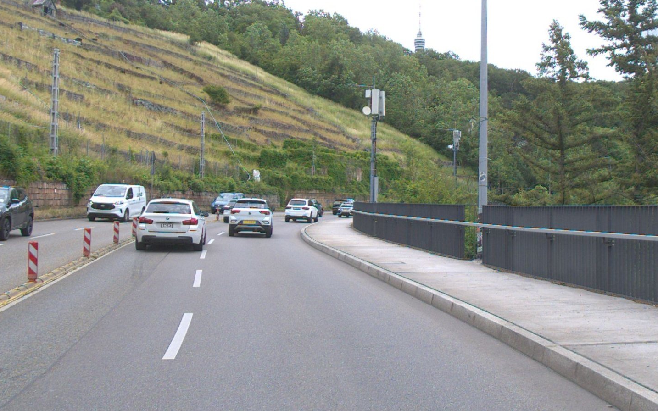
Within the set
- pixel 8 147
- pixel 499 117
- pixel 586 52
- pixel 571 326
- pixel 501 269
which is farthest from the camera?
pixel 8 147

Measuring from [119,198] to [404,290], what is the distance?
99.4 feet

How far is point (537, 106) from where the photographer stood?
29.6 metres

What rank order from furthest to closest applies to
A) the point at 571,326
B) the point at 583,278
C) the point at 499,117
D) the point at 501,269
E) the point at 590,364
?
the point at 499,117, the point at 501,269, the point at 583,278, the point at 571,326, the point at 590,364

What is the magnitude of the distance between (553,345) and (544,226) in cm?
675

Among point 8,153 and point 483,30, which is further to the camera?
point 8,153

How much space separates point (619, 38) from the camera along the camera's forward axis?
25117 mm

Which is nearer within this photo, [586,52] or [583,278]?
[583,278]

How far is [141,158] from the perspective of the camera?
58.6 m

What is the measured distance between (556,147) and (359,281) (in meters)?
19.1

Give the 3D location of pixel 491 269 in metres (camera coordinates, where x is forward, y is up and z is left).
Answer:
(15.29, -1.27, -3.39)

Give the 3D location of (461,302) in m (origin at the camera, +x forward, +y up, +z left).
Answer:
(10.17, -1.27, -1.83)

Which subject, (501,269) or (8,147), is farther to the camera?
(8,147)

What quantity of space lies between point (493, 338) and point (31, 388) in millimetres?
4831

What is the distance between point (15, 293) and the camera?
11557 mm

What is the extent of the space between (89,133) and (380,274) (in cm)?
4503

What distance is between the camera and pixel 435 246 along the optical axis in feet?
67.2

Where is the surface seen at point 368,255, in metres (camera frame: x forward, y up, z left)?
(18.57, -1.20, -0.99)

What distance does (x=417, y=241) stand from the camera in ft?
73.6

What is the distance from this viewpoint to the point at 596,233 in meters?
11.4

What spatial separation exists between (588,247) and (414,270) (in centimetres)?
396

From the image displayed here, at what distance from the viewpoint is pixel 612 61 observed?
25474 millimetres

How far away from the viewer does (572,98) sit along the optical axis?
30498 millimetres
